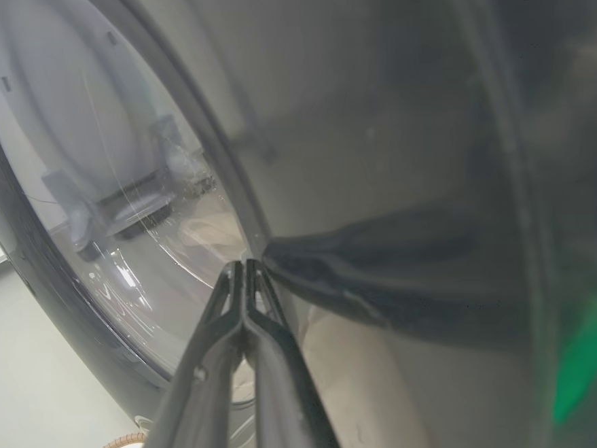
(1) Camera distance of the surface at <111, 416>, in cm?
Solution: Around 55.7 cm.
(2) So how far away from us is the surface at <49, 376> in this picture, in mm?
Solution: Depth: 623 mm.
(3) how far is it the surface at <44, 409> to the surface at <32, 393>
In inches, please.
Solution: I get 2.4 in.
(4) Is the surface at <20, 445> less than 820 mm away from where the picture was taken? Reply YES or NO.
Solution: YES
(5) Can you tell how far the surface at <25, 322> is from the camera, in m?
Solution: Looks like 0.751 m.
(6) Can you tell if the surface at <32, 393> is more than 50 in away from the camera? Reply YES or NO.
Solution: NO
